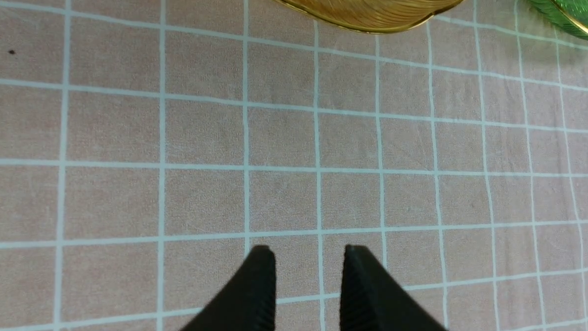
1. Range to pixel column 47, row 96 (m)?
0.229 meters
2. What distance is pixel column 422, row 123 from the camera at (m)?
0.325 meters
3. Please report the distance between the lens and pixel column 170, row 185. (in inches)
9.8 inches
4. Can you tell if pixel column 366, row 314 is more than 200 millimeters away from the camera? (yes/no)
no
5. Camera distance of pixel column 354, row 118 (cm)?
30.1 centimeters
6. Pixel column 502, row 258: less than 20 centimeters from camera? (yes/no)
no
